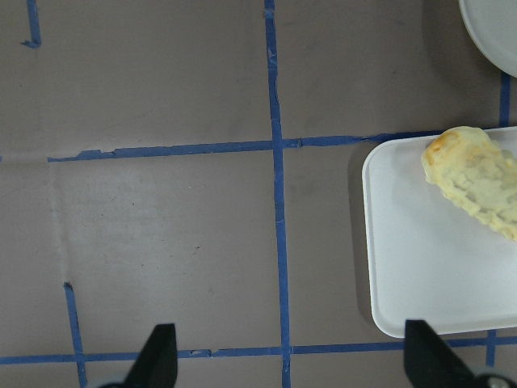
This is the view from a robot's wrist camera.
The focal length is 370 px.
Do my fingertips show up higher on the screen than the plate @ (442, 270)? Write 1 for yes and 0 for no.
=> 0.
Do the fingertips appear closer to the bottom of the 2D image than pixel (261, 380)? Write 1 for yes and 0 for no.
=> 0.
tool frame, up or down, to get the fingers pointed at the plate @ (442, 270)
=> Down.
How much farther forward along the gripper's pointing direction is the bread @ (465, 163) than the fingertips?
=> Approx. 7.8in.
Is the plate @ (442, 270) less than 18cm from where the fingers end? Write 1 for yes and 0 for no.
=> 0
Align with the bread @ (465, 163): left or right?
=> Right.
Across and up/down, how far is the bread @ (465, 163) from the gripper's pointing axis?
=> Right by 7.1in, up by 2.7in.
